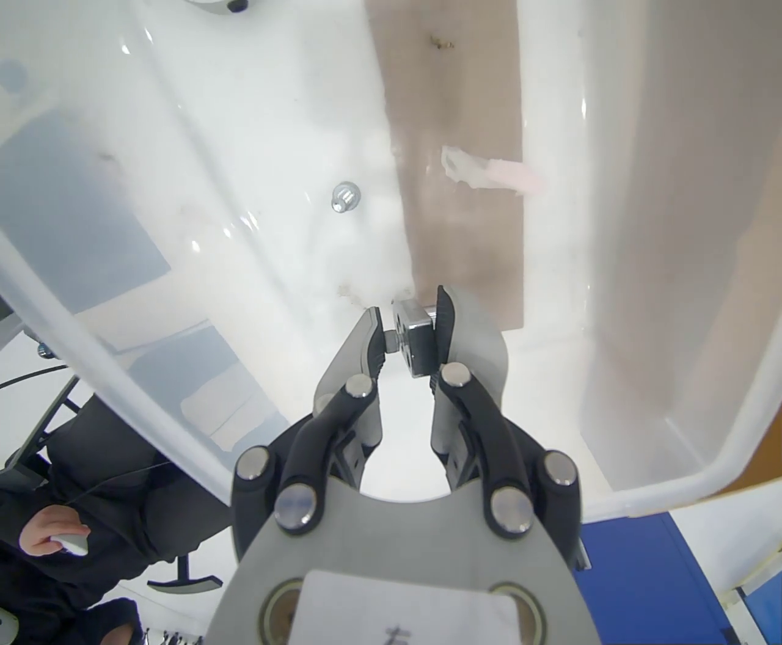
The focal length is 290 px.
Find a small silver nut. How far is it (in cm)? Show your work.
Pixel: (346, 197)
Edges: (345, 181), (345, 211)
Span in pixels = 211 − 181 = 30 px
Physical span ≈ 1.4 cm
Depth = focal length × physical span ÷ span in pixels = 290 × 1.4 ÷ 30 = 13.5 cm
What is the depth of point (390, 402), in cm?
21.9
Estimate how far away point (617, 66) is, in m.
0.11
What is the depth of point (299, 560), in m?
0.05
